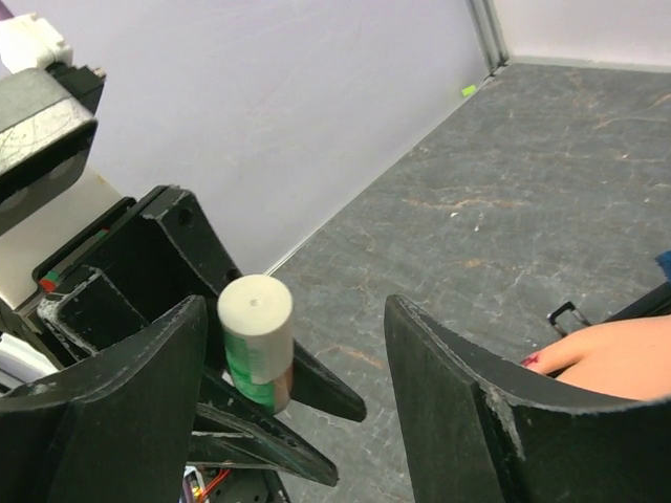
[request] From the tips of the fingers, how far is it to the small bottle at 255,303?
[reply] 1.5 centimeters
